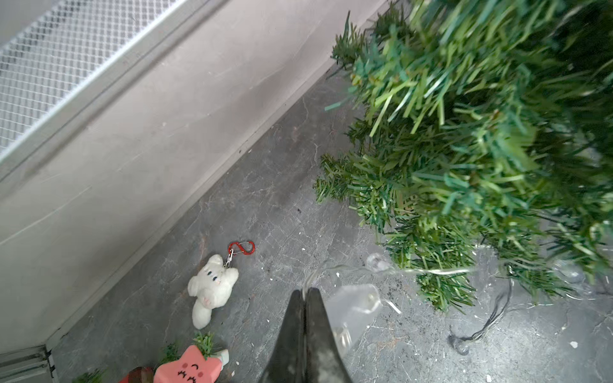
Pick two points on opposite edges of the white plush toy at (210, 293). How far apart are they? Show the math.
Real size: about 7.1 cm
Edge pixels: (191, 277), (224, 305)
Apparent size = sqrt((224 - 191)^2 + (305 - 277)^2) = 43 px
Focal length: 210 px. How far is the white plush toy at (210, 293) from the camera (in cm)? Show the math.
Distance from the camera = focal length * real size / apparent size = 210 * 7.1 / 43 = 34.7 cm
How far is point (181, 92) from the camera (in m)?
0.339
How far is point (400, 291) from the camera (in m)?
0.327
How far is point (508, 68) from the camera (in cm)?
10.6
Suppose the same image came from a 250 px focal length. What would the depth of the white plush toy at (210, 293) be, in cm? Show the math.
Distance from the camera = focal length * real size / apparent size = 250 * 7.1 / 43 = 41.3 cm
